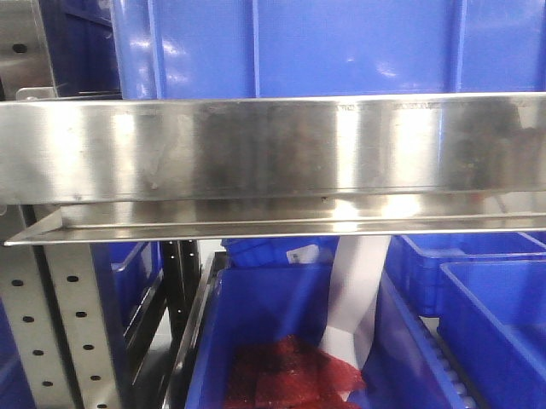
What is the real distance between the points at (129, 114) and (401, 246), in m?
0.990
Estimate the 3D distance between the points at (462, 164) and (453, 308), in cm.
68.7
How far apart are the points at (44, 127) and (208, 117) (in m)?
0.110
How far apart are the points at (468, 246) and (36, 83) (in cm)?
133.0
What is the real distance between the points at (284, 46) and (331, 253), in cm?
70.4
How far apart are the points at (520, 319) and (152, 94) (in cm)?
101.1
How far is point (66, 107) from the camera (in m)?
0.279
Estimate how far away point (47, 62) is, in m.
0.387
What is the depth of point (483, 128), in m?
0.290
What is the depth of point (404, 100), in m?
0.284
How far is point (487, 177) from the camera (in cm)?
29.7
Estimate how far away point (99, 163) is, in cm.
28.7
